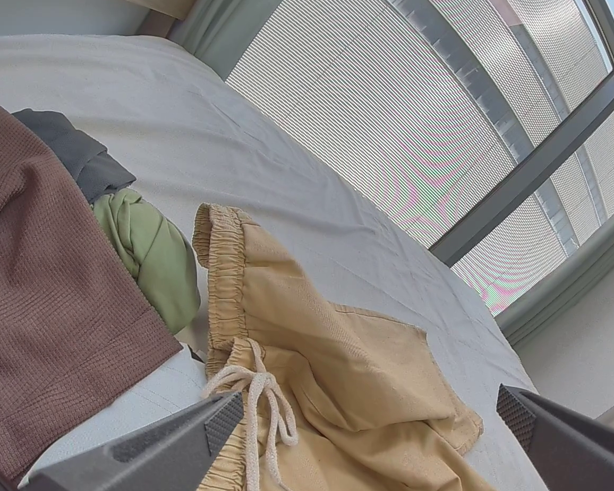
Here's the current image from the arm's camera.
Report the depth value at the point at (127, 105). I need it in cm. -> Maybe 38.8 cm.
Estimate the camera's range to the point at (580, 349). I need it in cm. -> Close to 120.6 cm.
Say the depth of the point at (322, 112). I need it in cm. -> About 107.9 cm from the camera.
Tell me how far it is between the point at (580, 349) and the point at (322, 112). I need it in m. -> 2.173 m
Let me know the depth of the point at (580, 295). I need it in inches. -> 52.3 in, roughly.
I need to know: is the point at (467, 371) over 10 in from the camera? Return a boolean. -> True
